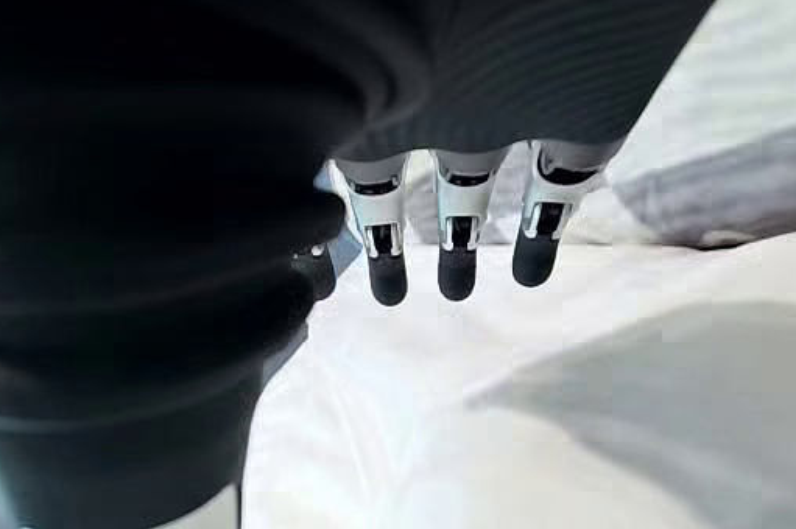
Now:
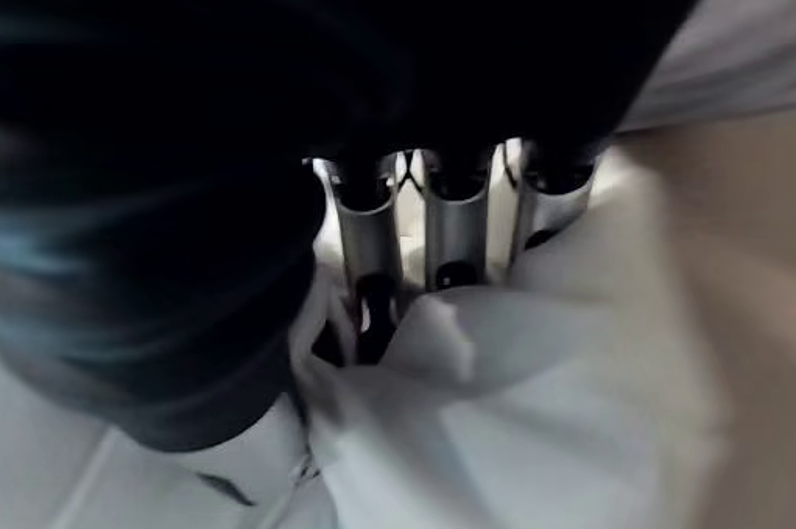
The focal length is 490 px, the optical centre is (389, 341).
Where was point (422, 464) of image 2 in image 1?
out of view
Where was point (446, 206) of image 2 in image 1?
moved
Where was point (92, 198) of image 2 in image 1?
on the gripper
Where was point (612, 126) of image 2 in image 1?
on the gripper
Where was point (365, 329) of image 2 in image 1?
out of view
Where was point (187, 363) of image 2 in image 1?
on the gripper
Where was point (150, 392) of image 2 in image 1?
on the gripper
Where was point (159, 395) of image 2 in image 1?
on the gripper
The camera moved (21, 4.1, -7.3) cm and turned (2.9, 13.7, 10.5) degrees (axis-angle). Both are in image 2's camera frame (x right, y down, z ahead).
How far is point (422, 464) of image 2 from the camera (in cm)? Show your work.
Match in image 1: out of view, so can't triangulate
Estimated depth ≈ 13.4 cm
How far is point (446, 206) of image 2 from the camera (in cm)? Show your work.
Match in image 1: it moved, so can't triangulate
Estimated depth ≈ 12.5 cm
